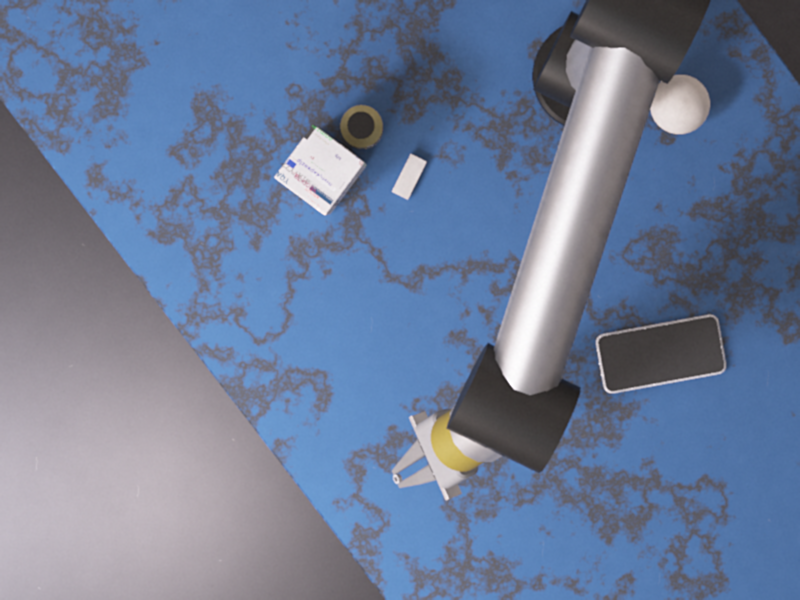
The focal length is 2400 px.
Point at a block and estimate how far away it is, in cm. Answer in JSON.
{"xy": [409, 176], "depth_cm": 272.1}
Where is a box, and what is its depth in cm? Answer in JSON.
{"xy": [320, 170], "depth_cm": 254.6}
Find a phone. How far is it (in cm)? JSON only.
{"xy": [661, 353], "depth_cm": 273.5}
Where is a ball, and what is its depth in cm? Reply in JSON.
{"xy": [680, 105], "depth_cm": 266.6}
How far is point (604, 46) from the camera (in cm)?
226.6
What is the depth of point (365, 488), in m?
2.750
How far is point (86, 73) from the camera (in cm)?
273.1
